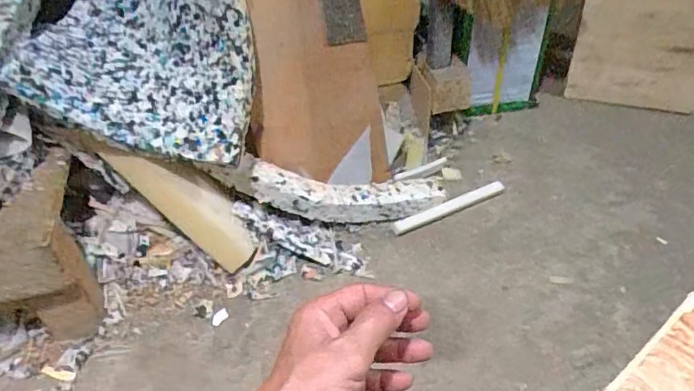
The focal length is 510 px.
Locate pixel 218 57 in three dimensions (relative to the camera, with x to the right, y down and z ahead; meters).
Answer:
(-0.207, -0.223, 0.829)

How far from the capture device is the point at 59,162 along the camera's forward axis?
80.9 centimetres

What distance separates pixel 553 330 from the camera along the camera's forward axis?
0.823 m

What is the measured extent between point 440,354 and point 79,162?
0.665m

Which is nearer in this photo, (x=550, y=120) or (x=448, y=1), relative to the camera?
(x=448, y=1)

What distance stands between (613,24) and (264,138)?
0.887 metres

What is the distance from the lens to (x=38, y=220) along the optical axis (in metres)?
0.709

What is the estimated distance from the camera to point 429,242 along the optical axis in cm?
96.1

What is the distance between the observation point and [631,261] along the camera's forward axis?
3.005 ft

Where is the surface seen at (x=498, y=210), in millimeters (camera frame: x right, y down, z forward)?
(303, 31, 1028)

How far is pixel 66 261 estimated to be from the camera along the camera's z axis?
2.376 ft

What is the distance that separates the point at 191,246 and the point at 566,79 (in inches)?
40.33

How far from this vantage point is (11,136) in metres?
0.768

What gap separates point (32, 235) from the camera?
2.272ft

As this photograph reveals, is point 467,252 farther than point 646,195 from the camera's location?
No

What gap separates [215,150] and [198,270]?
23.1 centimetres

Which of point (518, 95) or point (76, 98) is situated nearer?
point (76, 98)

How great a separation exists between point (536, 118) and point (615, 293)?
1.846 feet

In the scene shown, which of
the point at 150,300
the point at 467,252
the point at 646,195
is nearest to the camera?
the point at 150,300

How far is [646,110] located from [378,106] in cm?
75.4

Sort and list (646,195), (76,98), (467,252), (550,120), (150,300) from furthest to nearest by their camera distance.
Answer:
(550,120), (646,195), (467,252), (150,300), (76,98)

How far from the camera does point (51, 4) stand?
0.847 m

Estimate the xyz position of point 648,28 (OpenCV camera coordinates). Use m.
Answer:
(0.715, -0.396, 1.221)
